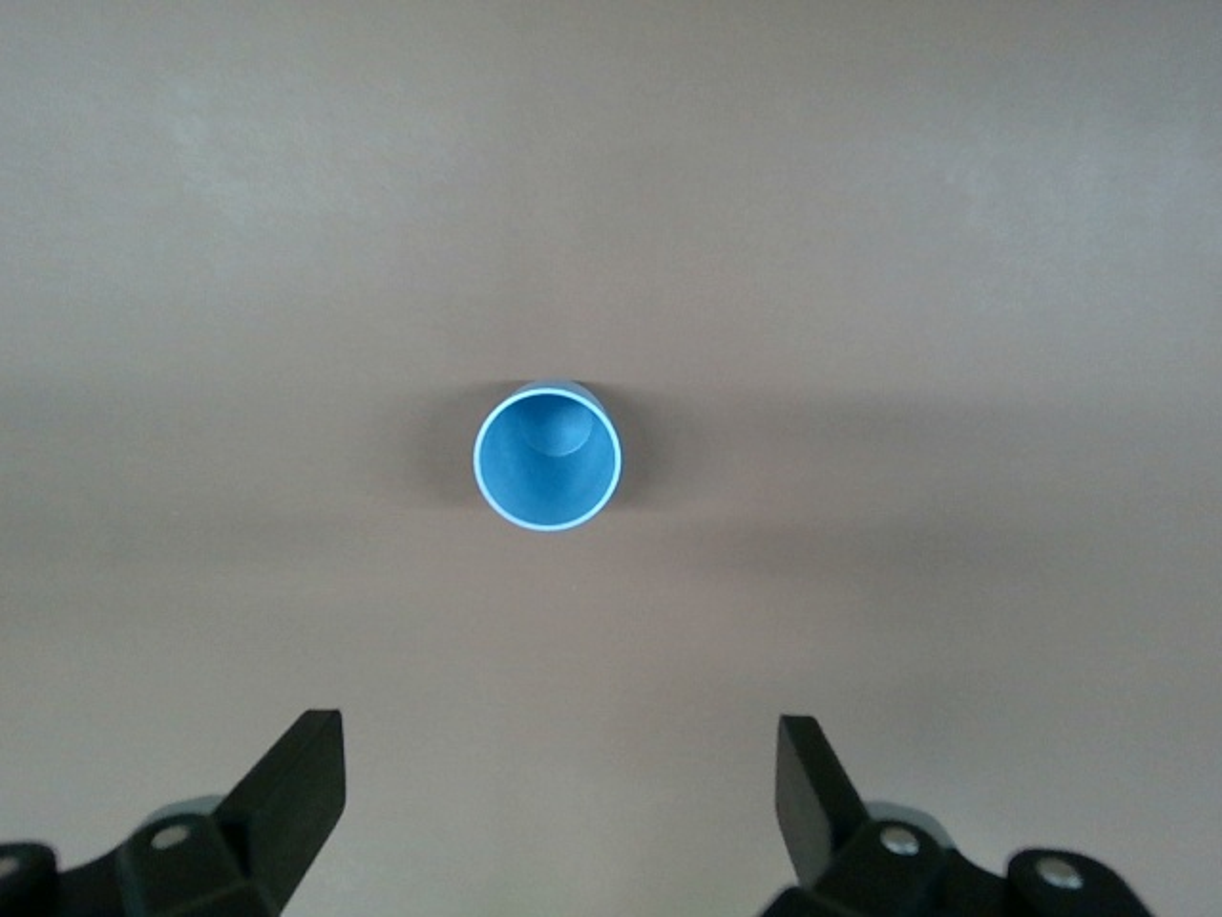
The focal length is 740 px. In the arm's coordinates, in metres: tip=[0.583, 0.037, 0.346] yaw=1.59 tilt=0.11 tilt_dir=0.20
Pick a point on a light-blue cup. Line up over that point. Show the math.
Light-blue cup: pixel (548, 459)
Spot straight below the gripper: (583, 435)
Gap right in the image ≈ -0.024 m
Gap up in the image ≈ -0.016 m
Image right, in the arm's axes = (cos(yaw), sin(yaw)) = (cos(1.59), sin(1.59)) = (-0.019, 1.000)
Image up, in the arm's axes = (-sin(yaw), cos(yaw)) = (-1.000, -0.019)
Move = gap right · image right + gap up · image up = -0.024 · (-0.019, 1.000) + (-0.016) · (-1.000, -0.019) = (0.016, -0.024) m
New position = tip + move = (0.583, 0.037) + (0.016, -0.024) = (0.599, 0.013) m
Length of the move = √(0.016² + (-0.024)²) = 0.029 m
Already lined up (within 0.02 m)? 0.029 ≥ 0.02, so no
